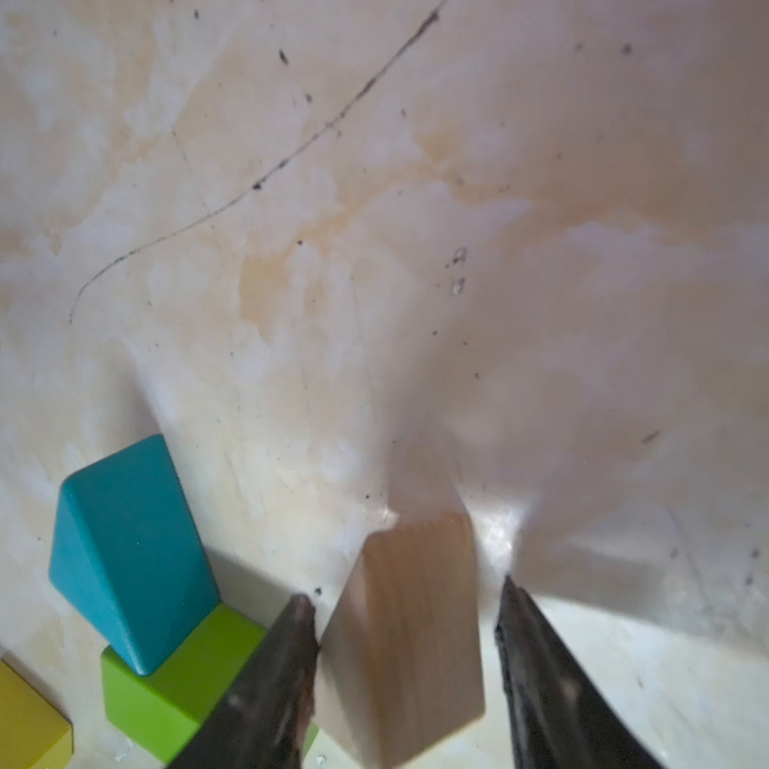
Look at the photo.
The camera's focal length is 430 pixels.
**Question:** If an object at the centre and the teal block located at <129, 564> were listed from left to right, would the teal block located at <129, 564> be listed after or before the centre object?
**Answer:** before

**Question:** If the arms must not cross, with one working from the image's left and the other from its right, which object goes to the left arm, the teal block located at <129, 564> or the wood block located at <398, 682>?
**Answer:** the teal block

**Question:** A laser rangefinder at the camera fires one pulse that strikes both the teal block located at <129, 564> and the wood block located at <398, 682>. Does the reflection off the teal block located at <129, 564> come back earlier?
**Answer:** no

